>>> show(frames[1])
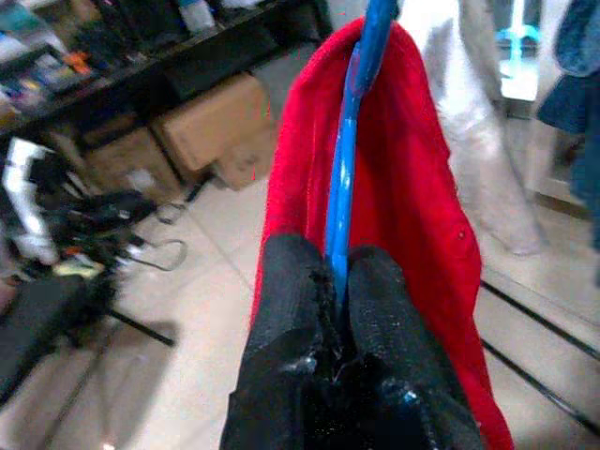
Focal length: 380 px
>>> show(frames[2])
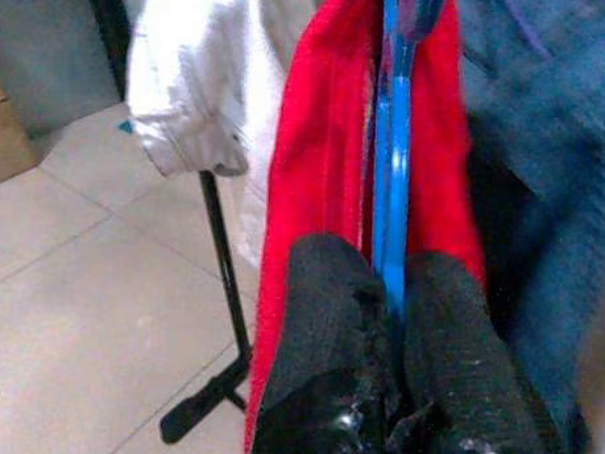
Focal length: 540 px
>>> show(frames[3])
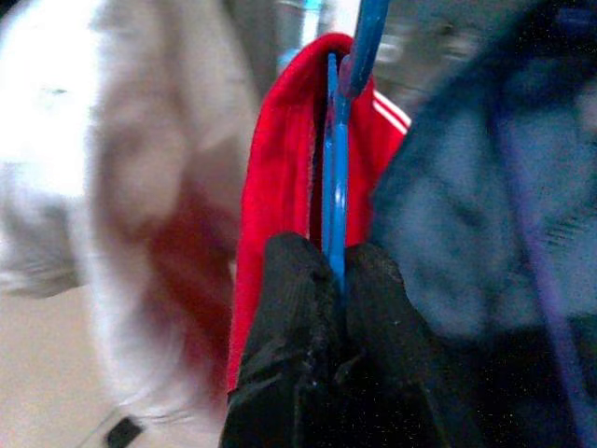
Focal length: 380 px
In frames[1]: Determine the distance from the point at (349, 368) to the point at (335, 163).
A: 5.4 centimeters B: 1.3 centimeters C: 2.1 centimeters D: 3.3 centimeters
A
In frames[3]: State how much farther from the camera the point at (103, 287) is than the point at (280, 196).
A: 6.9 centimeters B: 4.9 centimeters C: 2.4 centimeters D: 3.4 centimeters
B
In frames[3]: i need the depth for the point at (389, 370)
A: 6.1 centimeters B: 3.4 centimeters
A
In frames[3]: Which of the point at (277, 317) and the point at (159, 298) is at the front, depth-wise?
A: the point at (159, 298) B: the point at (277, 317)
B
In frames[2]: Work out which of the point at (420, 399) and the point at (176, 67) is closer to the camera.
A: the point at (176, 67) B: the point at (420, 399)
B
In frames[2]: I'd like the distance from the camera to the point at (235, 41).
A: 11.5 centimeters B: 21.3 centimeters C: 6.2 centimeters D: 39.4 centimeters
D
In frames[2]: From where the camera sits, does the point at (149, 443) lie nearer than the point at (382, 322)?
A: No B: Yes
A
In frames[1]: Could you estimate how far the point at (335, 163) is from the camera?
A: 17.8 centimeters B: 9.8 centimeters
B
